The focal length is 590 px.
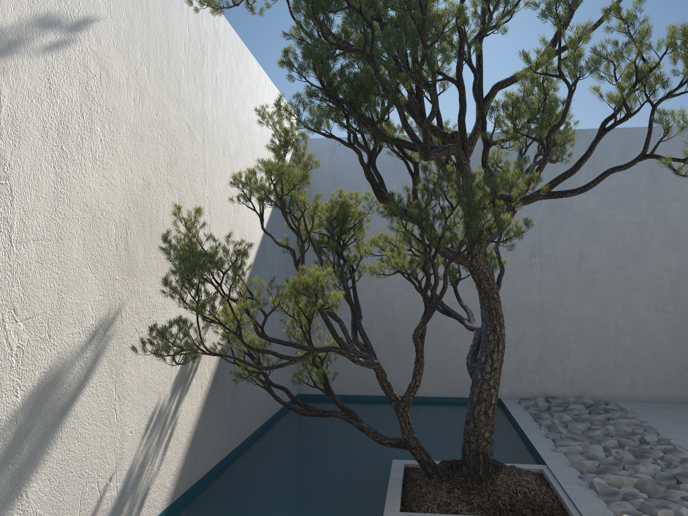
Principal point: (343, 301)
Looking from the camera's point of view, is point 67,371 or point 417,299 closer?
point 67,371

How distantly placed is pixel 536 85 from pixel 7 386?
2.37 meters

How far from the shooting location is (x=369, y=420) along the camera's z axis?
5.37 meters

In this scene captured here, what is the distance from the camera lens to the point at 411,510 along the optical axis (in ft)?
10.3

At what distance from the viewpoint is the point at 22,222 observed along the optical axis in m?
2.00

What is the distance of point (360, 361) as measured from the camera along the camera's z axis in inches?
126

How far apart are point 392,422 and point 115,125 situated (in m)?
3.58

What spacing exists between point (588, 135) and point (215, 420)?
4.64 m

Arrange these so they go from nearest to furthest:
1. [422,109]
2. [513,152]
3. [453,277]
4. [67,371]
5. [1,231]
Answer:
[1,231] → [67,371] → [422,109] → [453,277] → [513,152]

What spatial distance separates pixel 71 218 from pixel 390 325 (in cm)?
436

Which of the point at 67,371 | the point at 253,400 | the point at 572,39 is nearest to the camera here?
the point at 572,39

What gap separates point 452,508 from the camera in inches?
122

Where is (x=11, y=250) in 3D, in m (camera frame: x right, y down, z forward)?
(-1.09, -0.16, 1.94)

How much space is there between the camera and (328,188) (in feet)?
20.9

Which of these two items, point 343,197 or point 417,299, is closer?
point 343,197

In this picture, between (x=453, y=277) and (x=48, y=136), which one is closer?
(x=48, y=136)

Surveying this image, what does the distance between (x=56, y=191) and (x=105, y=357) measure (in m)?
0.73

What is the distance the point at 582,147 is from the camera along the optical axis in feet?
19.7

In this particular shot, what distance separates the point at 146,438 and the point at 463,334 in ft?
13.1

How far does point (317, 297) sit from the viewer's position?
9.51ft

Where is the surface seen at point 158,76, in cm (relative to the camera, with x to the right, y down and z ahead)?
(-95, -114, 302)

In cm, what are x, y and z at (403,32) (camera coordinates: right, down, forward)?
(21, -97, 214)

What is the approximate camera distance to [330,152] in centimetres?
635
